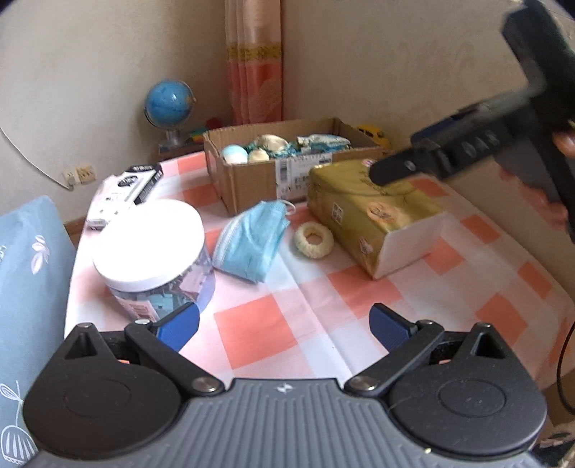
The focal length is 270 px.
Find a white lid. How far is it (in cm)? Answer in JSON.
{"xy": [152, 241], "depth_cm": 19.0}
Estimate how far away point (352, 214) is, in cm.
24.8
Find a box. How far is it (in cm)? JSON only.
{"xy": [242, 185], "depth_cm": 29.5}
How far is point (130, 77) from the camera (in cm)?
85.9
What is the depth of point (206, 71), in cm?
100.9
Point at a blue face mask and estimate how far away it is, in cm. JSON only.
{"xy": [248, 244], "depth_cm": 24.8}
